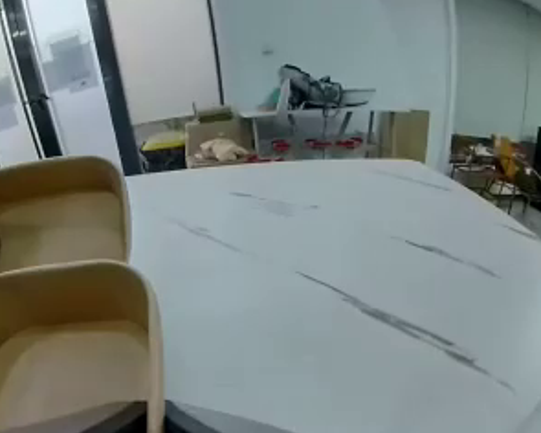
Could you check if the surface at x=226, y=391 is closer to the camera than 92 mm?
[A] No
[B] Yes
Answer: A
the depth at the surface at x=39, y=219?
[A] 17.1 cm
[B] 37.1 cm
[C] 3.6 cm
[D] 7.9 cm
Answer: A
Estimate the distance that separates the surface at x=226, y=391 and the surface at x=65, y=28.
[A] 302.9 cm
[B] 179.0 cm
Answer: A
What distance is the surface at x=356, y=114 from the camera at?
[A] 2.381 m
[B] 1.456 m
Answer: A
